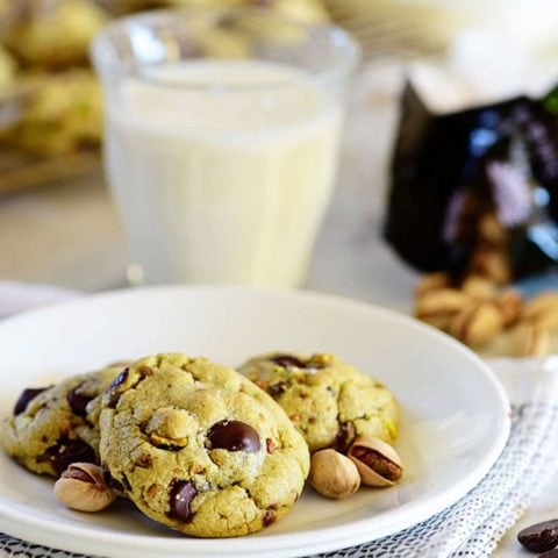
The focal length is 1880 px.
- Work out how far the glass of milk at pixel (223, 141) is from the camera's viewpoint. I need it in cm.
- 68.9cm
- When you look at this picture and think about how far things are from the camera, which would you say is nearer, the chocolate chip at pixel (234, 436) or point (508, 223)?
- the chocolate chip at pixel (234, 436)
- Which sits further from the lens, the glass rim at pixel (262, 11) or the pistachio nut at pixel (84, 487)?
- the glass rim
